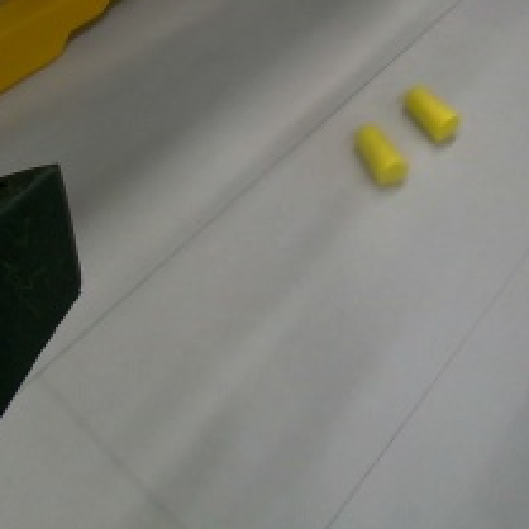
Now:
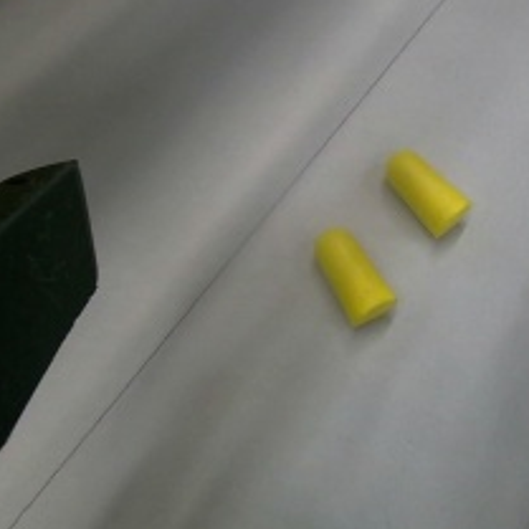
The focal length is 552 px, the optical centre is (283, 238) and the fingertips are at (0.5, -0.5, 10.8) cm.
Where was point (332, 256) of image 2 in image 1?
[365, 138]
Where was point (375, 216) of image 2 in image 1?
[395, 126]
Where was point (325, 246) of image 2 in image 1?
[360, 133]
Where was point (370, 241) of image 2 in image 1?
[391, 135]
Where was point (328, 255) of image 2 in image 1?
[362, 138]
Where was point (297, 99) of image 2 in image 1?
[345, 59]
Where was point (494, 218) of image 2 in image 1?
[478, 138]
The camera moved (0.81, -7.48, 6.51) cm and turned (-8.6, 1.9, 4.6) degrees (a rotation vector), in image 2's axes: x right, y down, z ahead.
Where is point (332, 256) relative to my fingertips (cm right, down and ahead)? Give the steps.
Same point in image 1: (365, 138)
Lens distortion: small
Corrected for the turn = (365, 138) rotated by (8.6, -1.9, -4.6) degrees = (337, 44)
Parallax in y = 44 - 256 = -212 px
Pixels from centre = 44 - 238 = -194 px
Depth = (focal length × move down - pixels from centre × move ahead) / parallax = (552 × (-7.48) - (-194) × 6.51) / (-212) = (-4128.96 - (-1262.94)) / (-212) = -2866.02 / (-212) = 13.5 cm
Right of the camera = (x - centre x) × depth / focal length = (332 - 283) × 13.5 / 552 = 1.2 cm
Down from the camera = (y - centre y) × depth / focal length = (256 - 238) × 13.5 / 552 = 0.4 cm
From the fingertips = (right, down, depth) - fingertips = (1.2, 0.4, 13.5) - (0.5, -0.5, 10.8) = (0.7, 0.9, 2.7) cm
Between the fingers? no
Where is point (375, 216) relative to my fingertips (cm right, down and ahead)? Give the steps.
Same point in image 1: (395, 126)
Lens distortion: small
Corrected for the turn = (395, 126) rotated by (8.6, -1.9, -4.6) degrees = (367, 29)
Parallax in y = 29 - 216 = -187 px
Pixels from centre = 29 - 238 = -209 px
Depth = (focal length × move down - pixels from centre × move ahead) / parallax = (552 × (-7.48) - (-209) × 6.51) / (-187) = (-4128.96 - (-1360.59)) / (-187) = -2768.37 / (-187) = 14.8 cm
Right of the camera = (x - centre x) × depth / focal length = (375 - 283) × 14.8 / 552 = 2.5 cm
Down from the camera = (y - centre y) × depth / focal length = (216 - 238) × 14.8 / 552 = -0.6 cm
From the fingertips = (right, down, depth) - fingertips = (2.5, -0.6, 14.8) - (0.5, -0.5, 10.8) = (2.0, -0.1, 4.0) cm
Between the fingers? no
